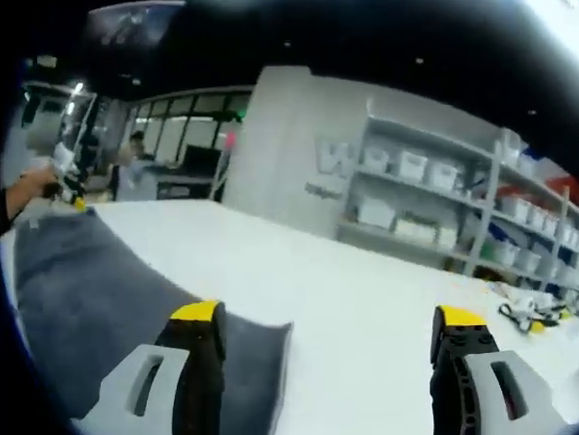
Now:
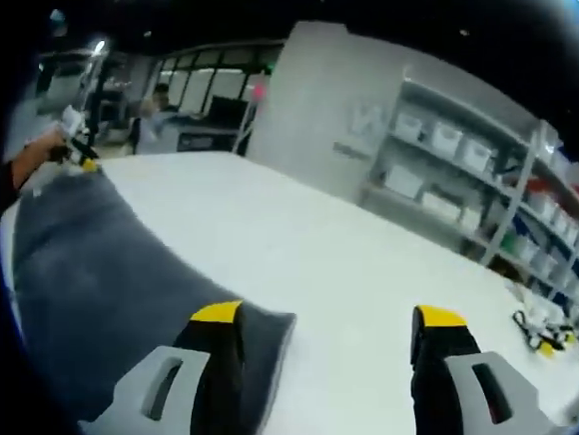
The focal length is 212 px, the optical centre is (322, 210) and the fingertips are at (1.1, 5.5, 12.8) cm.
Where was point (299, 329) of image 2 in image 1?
[297, 339]
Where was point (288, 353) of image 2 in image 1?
[290, 361]
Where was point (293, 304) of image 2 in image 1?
[290, 318]
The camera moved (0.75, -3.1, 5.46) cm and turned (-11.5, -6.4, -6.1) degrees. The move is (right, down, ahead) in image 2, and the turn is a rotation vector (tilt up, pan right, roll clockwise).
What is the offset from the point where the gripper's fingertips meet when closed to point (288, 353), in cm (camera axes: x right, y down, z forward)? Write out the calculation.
Match in image 1: (290, 361)
Lens distortion: large, but it mostly cancels out here
Without the rotation = (290, 361) rotated by (11.5, 6.4, 6.1) degrees = (304, 300)
Parallax in y = 300 - 353 = -53 px
Pixels from centre = 300 - 210 = 90 px
Depth = (focal length * move down - pixels from centre * move ahead) / parallax = (212 * (-3.1) - 90 * 5.46) / (-53) = (-657.2 - 491.4) / (-53) = -1148.6 / (-53) = 21.7 cm
Right of the camera ≈ -4.3 cm
Down from the camera ≈ 17.7 cm
Offset = (right, down, depth) - fingertips = (-4.3, 17.7, 21.7) - (1.1, 5.5, 12.8) = (-5.4, 12.2, 8.9) cm
Between the fingers? no
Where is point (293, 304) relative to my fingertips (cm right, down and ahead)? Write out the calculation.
Match in image 1: (290, 318)
Lens distortion: too large to triangulate
Depth ≈ 29.0 cm
Right of the camera ≈ -4.2 cm
Down from the camera ≈ 13.9 cm
Offset = (right, down, depth) - fingertips = (-4.2, 13.9, 29.0) - (1.1, 5.5, 12.8) = (-5.3, 8.4, 16.2) cm
Between the fingers? no
